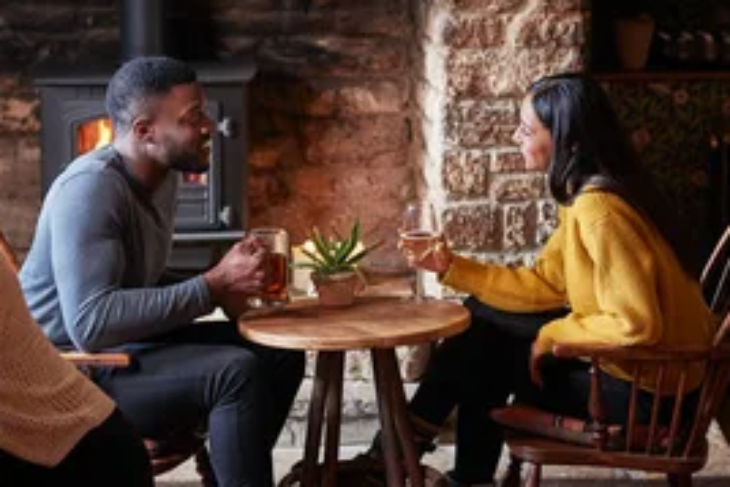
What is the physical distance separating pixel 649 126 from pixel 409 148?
0.89 meters

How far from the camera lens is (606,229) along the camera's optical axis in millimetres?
3906

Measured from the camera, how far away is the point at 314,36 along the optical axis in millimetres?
5902

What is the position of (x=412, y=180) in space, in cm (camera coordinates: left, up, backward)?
(-15, 20, -600)

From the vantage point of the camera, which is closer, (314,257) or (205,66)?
(314,257)

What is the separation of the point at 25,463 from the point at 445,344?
145 centimetres

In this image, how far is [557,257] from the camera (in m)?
4.30

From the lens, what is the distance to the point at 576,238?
3.99 metres

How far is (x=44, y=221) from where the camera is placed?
405cm

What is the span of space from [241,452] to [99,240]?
0.53 metres

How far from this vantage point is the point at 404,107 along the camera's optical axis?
235 inches

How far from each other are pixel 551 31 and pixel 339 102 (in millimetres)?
1006

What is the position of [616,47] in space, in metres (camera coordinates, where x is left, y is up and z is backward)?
(-0.86, 0.67, -6.34)

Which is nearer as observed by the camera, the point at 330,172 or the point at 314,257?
the point at 314,257

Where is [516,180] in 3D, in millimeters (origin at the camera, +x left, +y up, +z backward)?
(-425, 176, -5233)

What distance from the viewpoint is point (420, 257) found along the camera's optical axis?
13.3 feet

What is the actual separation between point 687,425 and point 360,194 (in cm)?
217

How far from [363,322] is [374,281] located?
67.3 inches

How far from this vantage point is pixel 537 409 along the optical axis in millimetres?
4128

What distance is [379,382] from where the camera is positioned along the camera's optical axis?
4047mm

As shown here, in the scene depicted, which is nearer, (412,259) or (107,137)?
(412,259)
